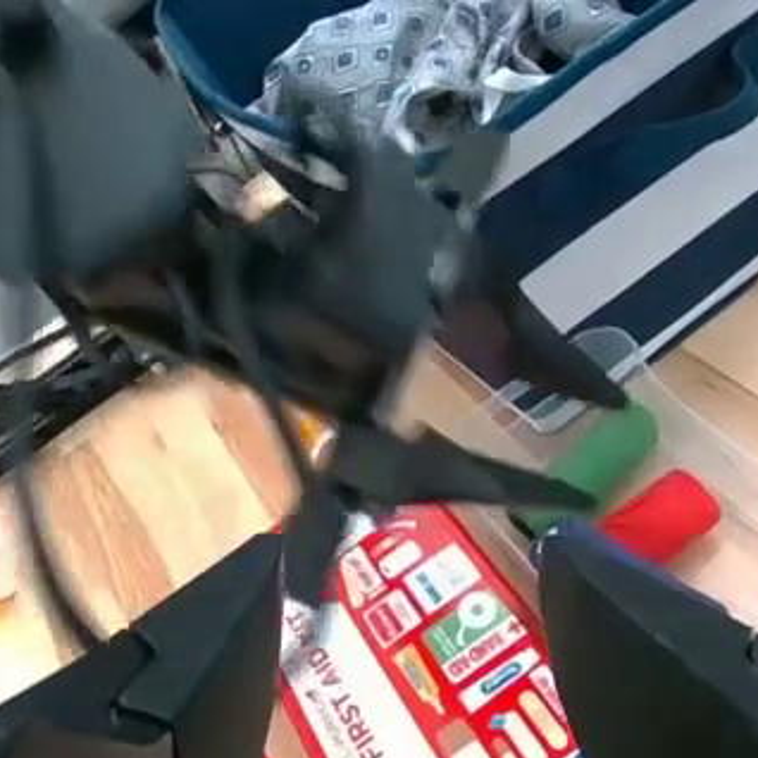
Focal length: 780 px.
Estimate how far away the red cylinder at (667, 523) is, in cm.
42.2
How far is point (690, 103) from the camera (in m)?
0.383
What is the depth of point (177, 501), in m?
0.641
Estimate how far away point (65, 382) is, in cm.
74.1
